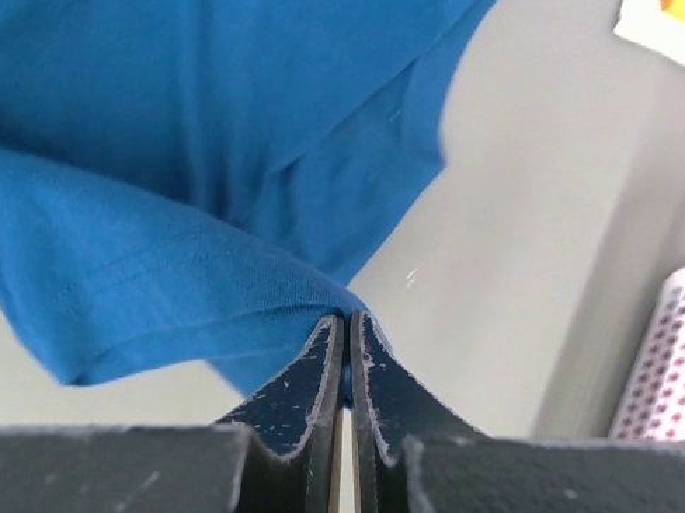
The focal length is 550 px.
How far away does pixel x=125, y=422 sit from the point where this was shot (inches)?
12.1
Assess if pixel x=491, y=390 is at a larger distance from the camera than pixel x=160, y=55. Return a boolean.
True
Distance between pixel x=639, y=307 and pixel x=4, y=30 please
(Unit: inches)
16.3
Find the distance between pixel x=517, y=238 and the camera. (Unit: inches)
13.7
